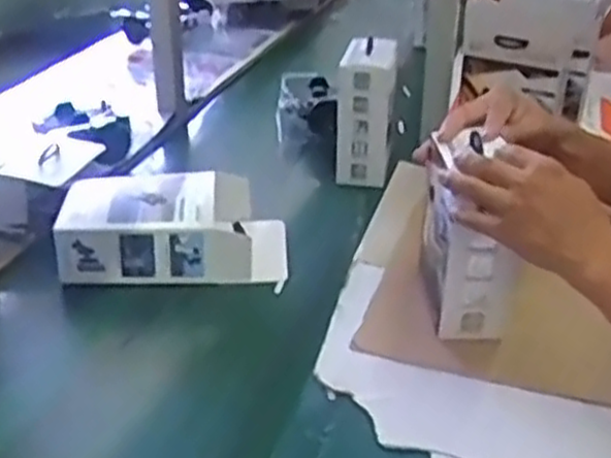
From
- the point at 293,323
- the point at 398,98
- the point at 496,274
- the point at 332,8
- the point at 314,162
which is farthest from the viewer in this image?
the point at 332,8

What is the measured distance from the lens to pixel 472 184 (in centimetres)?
73.6

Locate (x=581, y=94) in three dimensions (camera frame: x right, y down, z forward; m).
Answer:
(0.400, -0.195, 1.164)

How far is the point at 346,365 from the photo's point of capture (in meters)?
0.798

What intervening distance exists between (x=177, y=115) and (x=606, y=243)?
886 mm

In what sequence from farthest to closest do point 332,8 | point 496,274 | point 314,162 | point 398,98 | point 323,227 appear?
point 332,8
point 398,98
point 314,162
point 323,227
point 496,274

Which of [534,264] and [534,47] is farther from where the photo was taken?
[534,47]

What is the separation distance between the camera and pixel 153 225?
0.919 m

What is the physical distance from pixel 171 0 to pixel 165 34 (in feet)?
0.192

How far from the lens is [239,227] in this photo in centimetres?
99.3

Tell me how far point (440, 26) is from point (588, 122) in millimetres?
383

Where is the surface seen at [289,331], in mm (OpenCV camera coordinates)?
(-17, 110, 872)

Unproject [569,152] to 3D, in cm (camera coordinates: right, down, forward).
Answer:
(30.9, -9.0, 94.3)

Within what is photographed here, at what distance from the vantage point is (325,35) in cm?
207.3

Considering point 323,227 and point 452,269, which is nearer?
point 452,269

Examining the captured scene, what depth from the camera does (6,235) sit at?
3.315ft

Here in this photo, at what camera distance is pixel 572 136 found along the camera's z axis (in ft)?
3.047

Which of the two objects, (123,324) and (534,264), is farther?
(123,324)

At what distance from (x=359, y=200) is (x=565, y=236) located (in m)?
0.528

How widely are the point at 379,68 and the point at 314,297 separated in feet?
1.215

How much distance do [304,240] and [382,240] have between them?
99 mm

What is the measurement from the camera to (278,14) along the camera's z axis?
6.338ft

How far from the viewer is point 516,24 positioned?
1.082 metres
